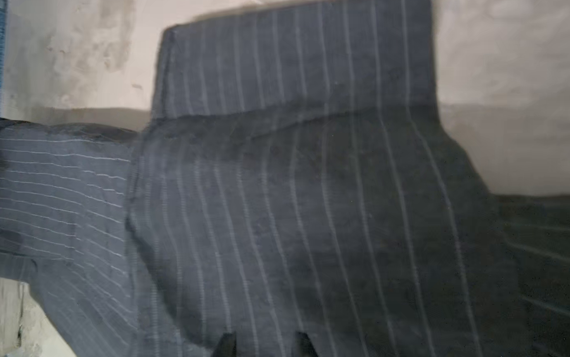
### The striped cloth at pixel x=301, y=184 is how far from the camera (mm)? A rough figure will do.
~114 millimetres.

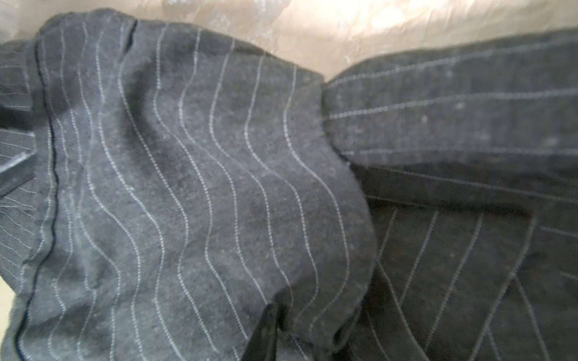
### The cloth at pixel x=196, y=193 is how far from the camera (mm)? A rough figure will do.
~98 millimetres.

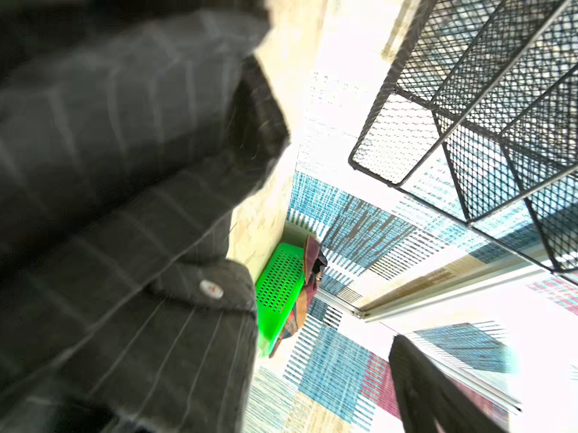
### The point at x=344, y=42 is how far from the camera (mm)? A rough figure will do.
~265 millimetres.

